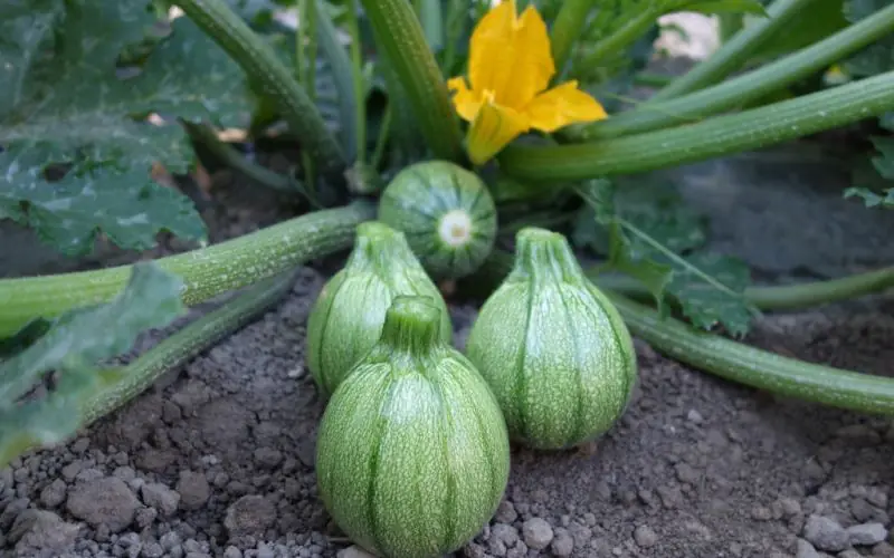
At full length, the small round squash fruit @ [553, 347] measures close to 11.7 cm.
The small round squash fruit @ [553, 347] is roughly 8.2 cm across.
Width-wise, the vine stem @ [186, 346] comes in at 1.6 cm.
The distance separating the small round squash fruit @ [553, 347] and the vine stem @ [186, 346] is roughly 21.2 cm.
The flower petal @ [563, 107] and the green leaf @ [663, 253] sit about 11.8 cm from each other.
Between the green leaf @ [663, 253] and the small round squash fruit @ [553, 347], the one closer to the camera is the small round squash fruit.
